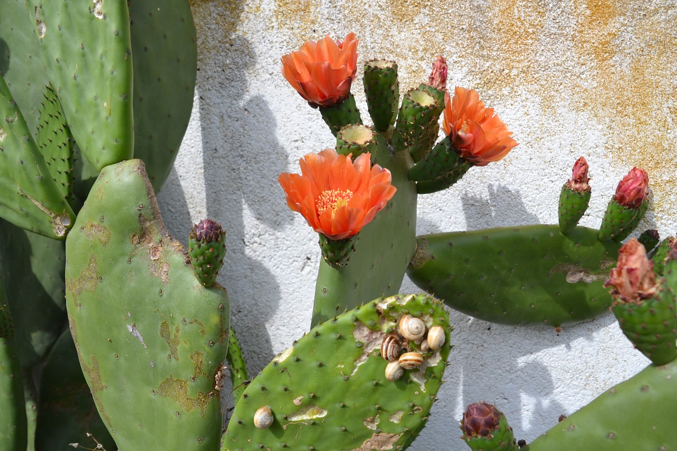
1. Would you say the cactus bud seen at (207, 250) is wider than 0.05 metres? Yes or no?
No
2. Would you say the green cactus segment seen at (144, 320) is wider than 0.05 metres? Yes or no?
Yes
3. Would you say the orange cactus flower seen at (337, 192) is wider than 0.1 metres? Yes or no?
No
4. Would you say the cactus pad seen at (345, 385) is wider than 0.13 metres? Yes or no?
No
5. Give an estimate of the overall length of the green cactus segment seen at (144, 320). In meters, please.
Approx. 0.220 metres
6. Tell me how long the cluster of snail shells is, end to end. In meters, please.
Approx. 0.046 metres
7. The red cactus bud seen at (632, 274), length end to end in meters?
Approx. 0.037 metres
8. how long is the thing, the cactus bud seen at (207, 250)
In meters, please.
Approx. 0.048 metres
